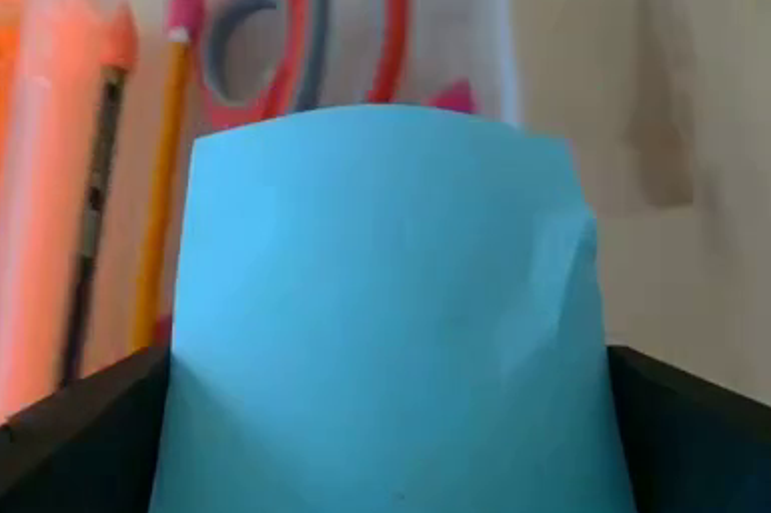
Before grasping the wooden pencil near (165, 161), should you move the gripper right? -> Nope
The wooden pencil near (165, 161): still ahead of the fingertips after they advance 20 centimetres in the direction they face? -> Nope
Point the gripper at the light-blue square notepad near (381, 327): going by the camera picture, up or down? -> Up
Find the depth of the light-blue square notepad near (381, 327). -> About 8.7 centimetres
